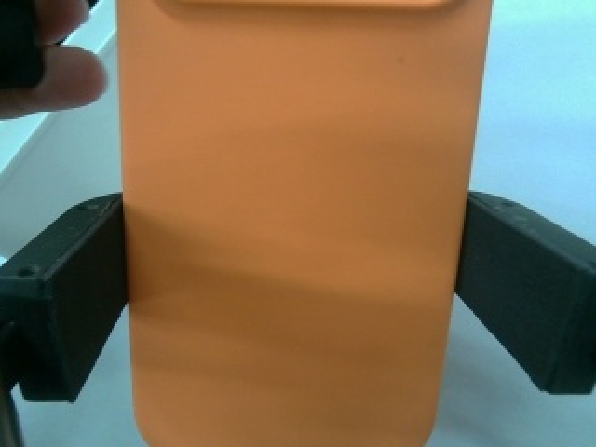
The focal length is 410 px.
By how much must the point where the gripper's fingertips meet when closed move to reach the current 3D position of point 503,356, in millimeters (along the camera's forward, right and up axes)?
(23, 67, -36)

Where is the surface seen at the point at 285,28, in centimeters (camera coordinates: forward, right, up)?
(7.8, -0.2, 3.8)

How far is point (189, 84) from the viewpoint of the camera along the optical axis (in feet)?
0.26

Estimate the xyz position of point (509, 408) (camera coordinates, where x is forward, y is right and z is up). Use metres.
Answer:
(0.127, 0.063, -0.056)

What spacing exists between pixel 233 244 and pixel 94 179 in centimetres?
19.8

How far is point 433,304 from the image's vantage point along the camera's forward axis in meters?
0.09

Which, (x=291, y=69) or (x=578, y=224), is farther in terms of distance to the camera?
(x=578, y=224)

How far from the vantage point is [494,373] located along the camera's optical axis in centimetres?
13.4

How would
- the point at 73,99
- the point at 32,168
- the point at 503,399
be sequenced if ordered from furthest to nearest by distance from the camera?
the point at 32,168 > the point at 503,399 > the point at 73,99

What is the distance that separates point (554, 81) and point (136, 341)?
0.634ft

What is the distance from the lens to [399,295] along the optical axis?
8.4 centimetres

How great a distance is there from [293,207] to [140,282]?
0.04 metres

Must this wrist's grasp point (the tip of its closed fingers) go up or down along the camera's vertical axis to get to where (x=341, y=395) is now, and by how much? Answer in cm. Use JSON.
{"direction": "down", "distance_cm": 3.0}

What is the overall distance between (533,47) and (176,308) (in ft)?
0.66

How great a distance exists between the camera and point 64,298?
61 millimetres

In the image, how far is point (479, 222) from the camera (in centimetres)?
8.6

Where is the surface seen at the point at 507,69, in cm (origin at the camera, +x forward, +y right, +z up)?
(19.7, 9.7, 7.2)

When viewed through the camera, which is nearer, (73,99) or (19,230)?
(73,99)

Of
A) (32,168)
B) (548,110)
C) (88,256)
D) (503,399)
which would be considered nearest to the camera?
(88,256)

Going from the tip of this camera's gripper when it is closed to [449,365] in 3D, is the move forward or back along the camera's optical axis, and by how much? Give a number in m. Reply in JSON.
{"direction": "forward", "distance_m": 0.028}

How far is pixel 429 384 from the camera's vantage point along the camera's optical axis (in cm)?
8.9

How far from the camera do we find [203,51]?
7.9 cm

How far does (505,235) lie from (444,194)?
1.3 centimetres

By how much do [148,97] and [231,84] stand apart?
0.02 metres

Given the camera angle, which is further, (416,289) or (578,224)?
(578,224)

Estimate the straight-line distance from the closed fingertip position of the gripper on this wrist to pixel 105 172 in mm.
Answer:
181

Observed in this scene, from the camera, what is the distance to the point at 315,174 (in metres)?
0.08
